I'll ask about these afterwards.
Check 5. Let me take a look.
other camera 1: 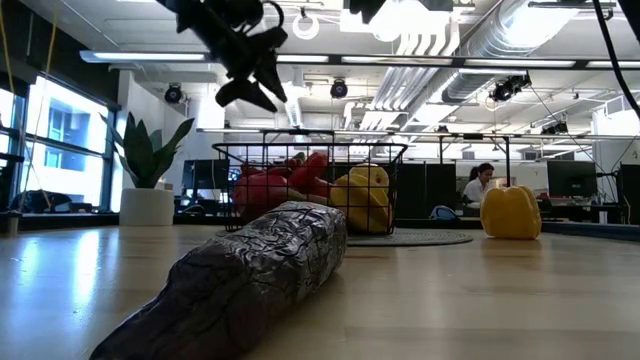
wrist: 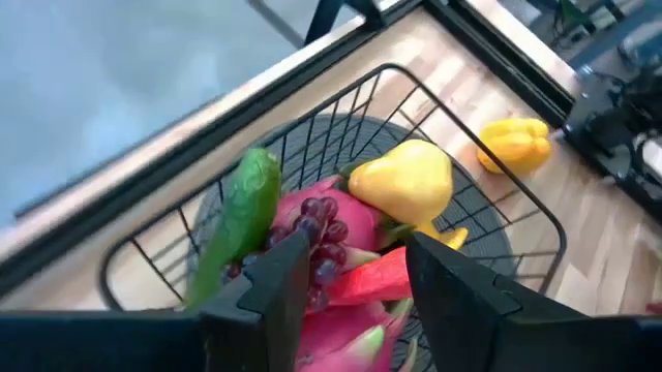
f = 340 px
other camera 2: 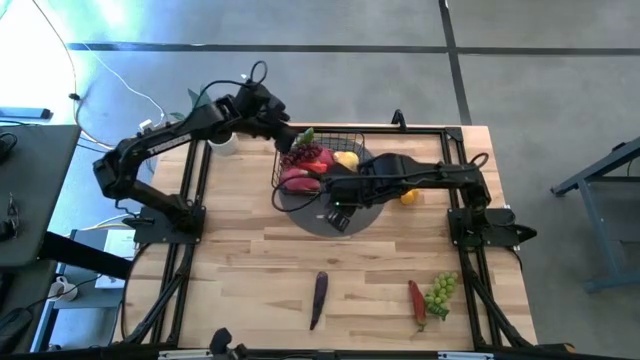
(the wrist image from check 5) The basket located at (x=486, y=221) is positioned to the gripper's right.
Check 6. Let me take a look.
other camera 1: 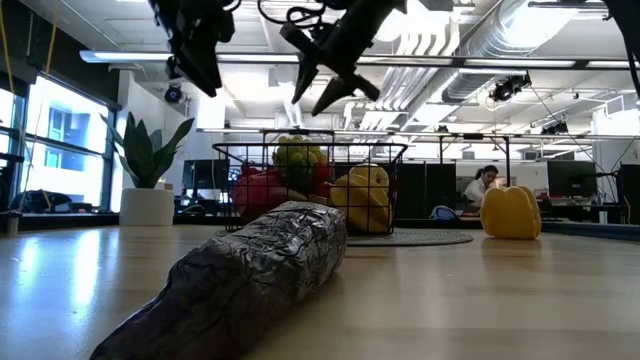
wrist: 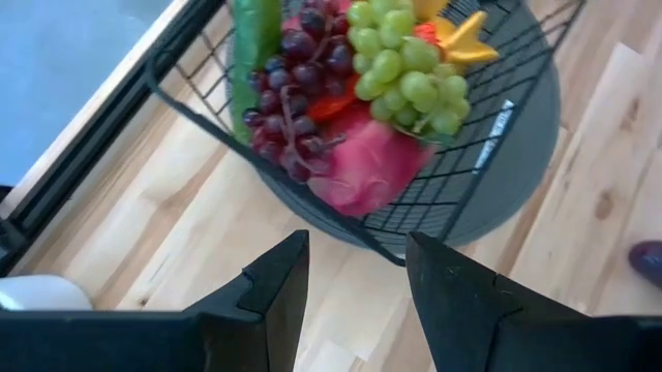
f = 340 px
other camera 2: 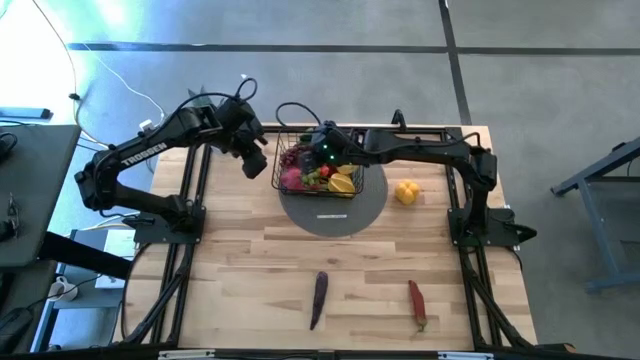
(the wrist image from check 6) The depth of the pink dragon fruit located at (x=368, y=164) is 25.5 centimetres.
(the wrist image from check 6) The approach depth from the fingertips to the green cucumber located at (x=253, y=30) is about 16.3 centimetres.
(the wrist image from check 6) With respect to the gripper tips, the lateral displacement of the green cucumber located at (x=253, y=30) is 6.7 centimetres left.
